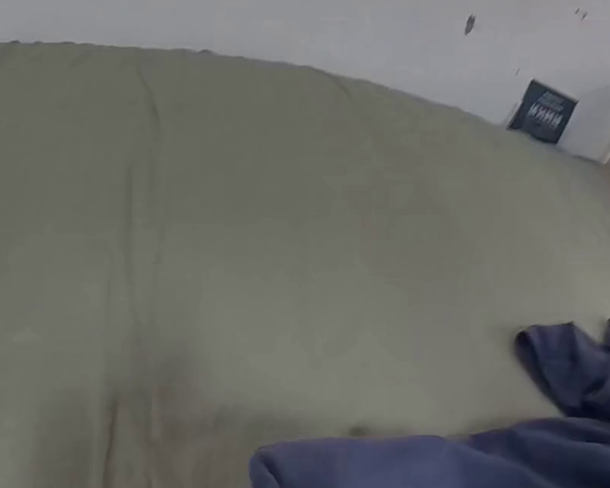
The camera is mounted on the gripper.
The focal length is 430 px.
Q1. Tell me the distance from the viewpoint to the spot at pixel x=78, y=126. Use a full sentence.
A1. The distance from the camera to the spot at pixel x=78, y=126 comes out to 445 millimeters.

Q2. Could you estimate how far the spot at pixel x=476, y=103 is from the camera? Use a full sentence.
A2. The spot at pixel x=476, y=103 has a depth from the camera of 993 millimeters.

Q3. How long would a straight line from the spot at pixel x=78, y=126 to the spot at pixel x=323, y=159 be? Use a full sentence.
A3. The actual distance between the spot at pixel x=78, y=126 and the spot at pixel x=323, y=159 is close to 288 millimeters.

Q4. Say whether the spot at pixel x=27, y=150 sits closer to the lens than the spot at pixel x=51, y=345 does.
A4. no

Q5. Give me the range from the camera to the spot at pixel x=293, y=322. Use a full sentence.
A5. Looking through the camera, the spot at pixel x=293, y=322 is about 308 millimeters away.

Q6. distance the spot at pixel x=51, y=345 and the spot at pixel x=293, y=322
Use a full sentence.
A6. Measured in 3D, the distance from the spot at pixel x=51, y=345 to the spot at pixel x=293, y=322 is 168 millimeters.

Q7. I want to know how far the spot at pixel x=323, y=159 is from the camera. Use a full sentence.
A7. The spot at pixel x=323, y=159 is at a depth of 513 millimeters.

